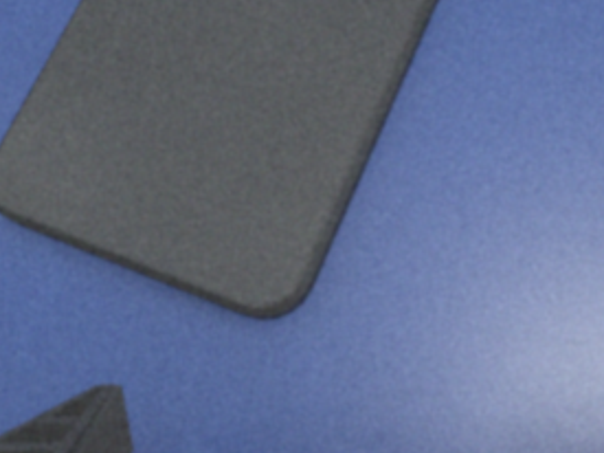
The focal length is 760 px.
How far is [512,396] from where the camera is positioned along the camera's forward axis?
15.0 cm

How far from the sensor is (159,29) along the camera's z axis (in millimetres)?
178

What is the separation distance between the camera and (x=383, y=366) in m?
0.16

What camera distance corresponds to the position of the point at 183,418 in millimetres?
160

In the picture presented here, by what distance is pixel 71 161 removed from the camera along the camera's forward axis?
0.17 m

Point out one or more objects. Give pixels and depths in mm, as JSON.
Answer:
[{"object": "phone", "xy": [262, 9], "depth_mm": 175}]
